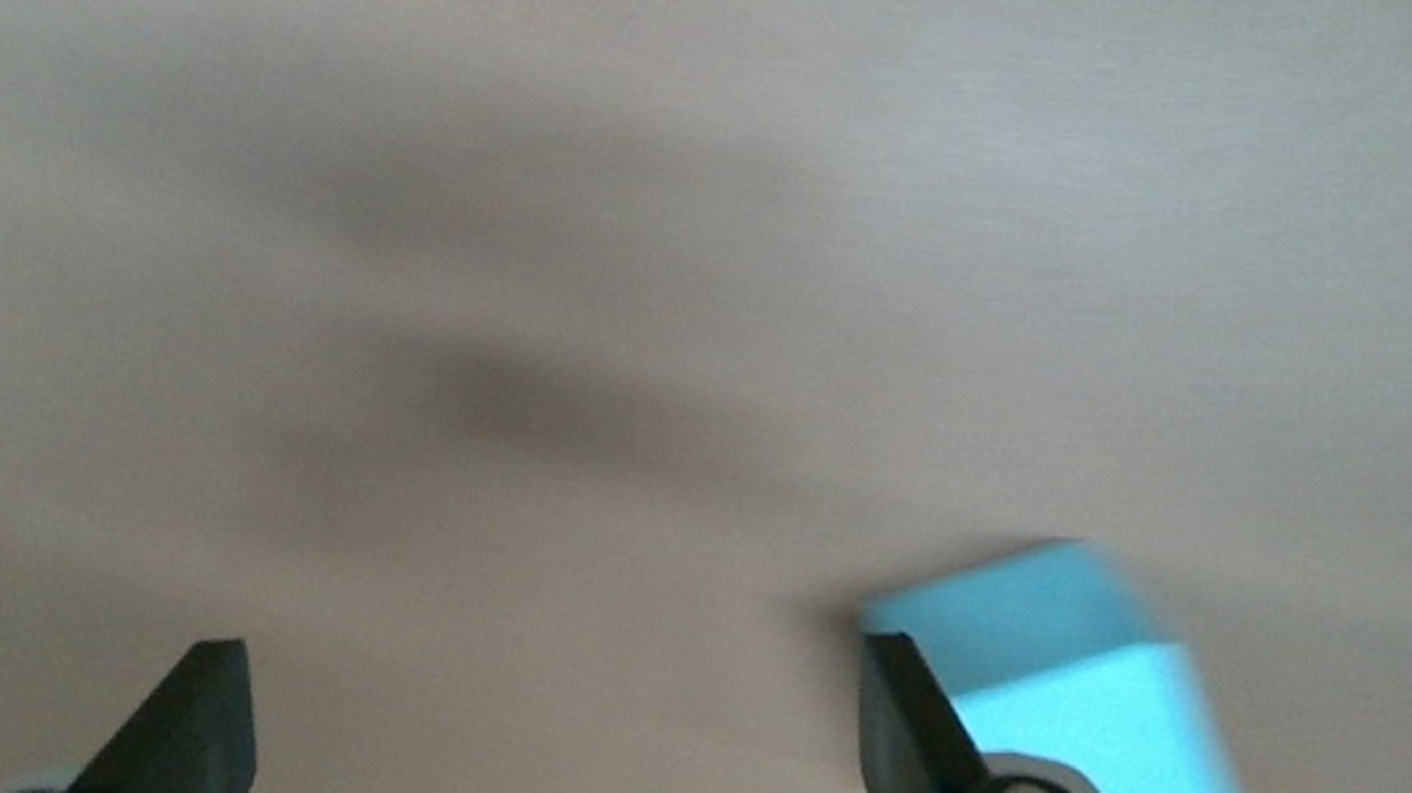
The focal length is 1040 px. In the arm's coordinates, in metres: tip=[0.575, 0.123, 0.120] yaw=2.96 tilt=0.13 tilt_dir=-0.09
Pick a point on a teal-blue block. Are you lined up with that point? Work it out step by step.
Teal-blue block: pixel (1050, 652)
Going straight down, the gripper lands at: (637, 436)
Gap right in the image ≈ 0.099 m
Gap up in the image ≈ -0.036 m
Image right, in the arm's axes = (cos(yaw), sin(yaw)) = (cos(2.96), sin(2.96)) = (-0.984, 0.181)
Image up, in the arm's axes = (-sin(yaw), cos(yaw)) = (-0.181, -0.984)
Move = gap right × image right + gap up × image up = 0.099 × (-0.984, 0.181) + (-0.036) × (-0.181, -0.984) = (-0.091, 0.053) m
Goal = tip + move = (0.575, 0.123) + (-0.091, 0.053) = (0.484, 0.176) m
Length of the move = √((-0.091)² + 0.053²) = 0.105 m
Lined up (within 0.02 m)? 0.105 ≥ 0.02, so no
